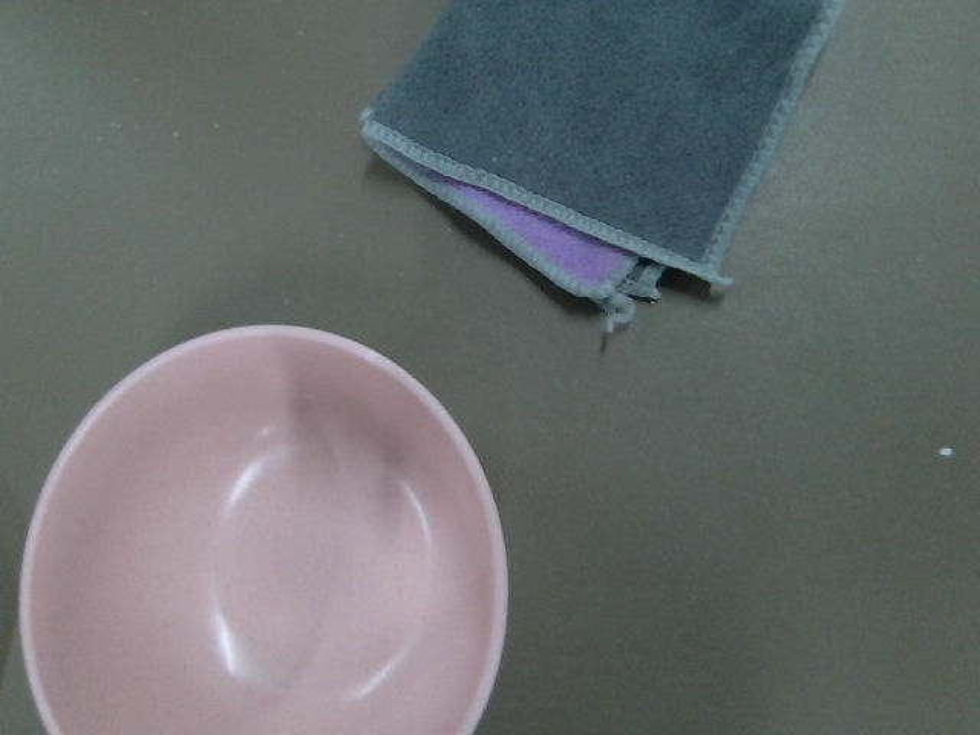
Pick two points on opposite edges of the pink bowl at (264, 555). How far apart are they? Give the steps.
Real size ~ 13.3 cm
Opposite edges: (31, 530), (499, 530)
Size in the image = 499 - 31 = 468 px
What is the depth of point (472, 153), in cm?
24.4
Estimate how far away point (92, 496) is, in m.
0.21
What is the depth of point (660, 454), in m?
0.23
